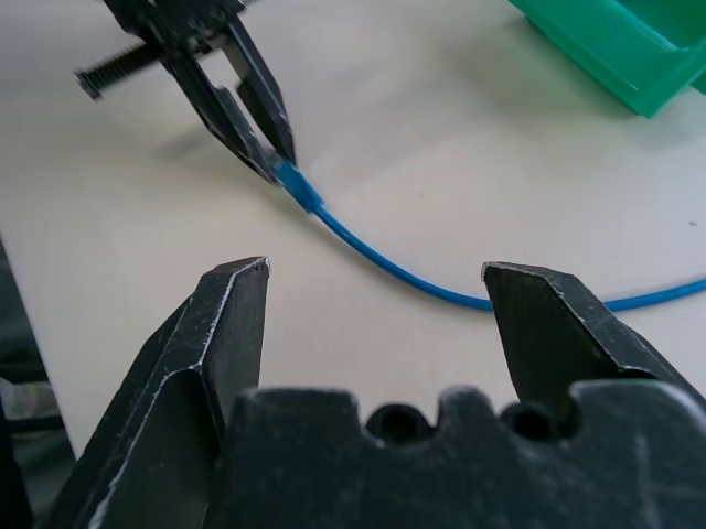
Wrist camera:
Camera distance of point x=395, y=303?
0.210 m
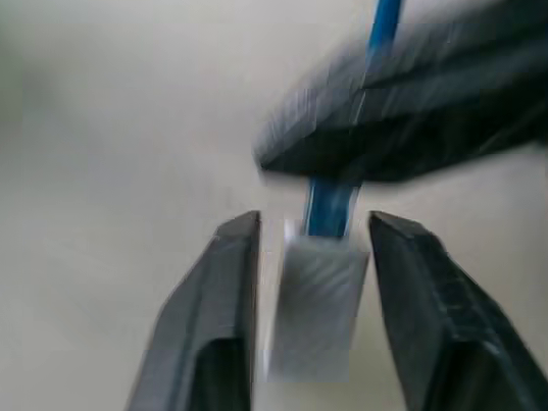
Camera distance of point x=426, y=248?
0.080 m
